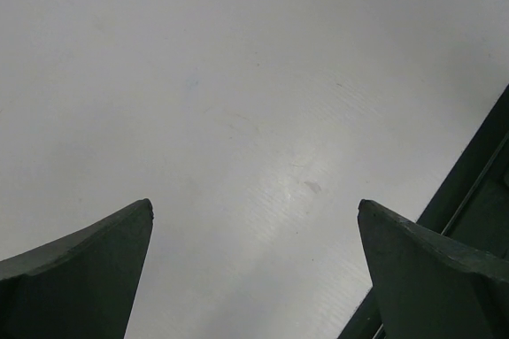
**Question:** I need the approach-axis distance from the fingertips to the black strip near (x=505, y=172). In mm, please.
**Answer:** Roughly 172 mm

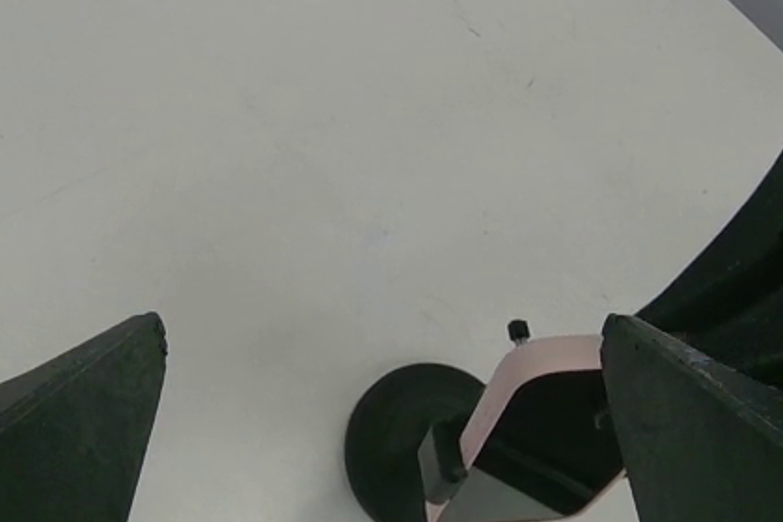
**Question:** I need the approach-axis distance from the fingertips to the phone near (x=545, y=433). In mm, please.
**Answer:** Roughly 29 mm

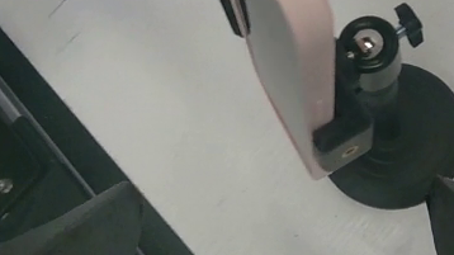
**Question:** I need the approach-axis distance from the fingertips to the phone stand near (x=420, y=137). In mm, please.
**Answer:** Roughly 141 mm

